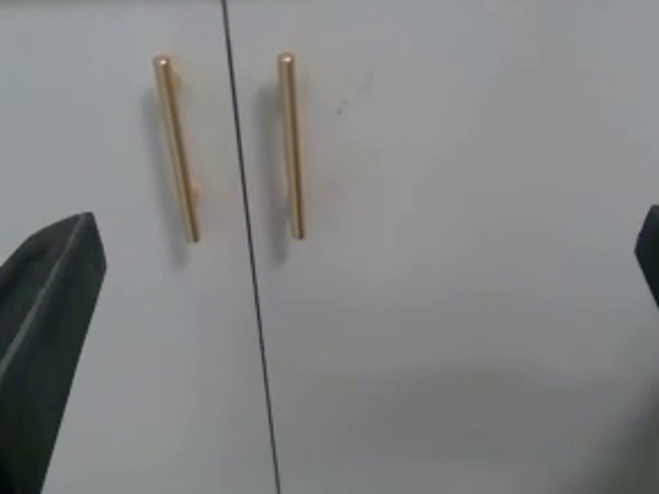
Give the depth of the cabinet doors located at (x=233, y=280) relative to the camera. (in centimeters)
62.3 cm
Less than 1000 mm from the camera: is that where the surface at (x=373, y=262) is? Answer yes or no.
Yes
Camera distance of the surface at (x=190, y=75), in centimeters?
50.2 cm
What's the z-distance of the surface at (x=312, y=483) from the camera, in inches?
32.5 in
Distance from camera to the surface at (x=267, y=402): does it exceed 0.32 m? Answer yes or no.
Yes
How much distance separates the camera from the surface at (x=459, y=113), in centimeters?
53.5 cm
